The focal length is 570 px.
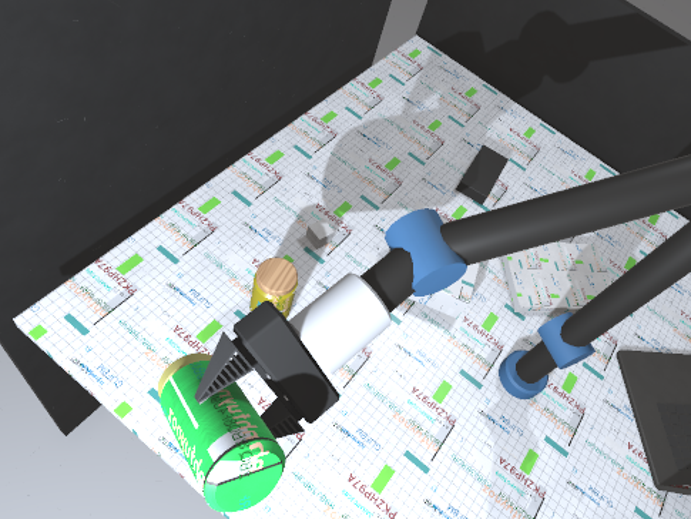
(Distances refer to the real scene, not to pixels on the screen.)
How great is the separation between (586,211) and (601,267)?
26.60 inches

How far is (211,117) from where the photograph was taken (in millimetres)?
1111

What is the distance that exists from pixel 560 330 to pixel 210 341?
527 millimetres

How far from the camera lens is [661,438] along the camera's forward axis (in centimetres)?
94.5

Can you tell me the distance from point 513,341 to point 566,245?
0.839 ft

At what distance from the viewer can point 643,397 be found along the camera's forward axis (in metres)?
0.981

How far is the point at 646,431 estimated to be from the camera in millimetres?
947

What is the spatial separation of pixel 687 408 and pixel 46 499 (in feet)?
4.810

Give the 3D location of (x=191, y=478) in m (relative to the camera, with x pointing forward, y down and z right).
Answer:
(0.783, 0.293, -0.205)

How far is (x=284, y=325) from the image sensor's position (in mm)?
475

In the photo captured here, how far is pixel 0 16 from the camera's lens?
0.643m

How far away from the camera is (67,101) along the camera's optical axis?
0.799m

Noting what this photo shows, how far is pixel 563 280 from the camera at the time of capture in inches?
42.17

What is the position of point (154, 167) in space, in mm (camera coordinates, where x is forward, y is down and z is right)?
(1067, -170, -352)
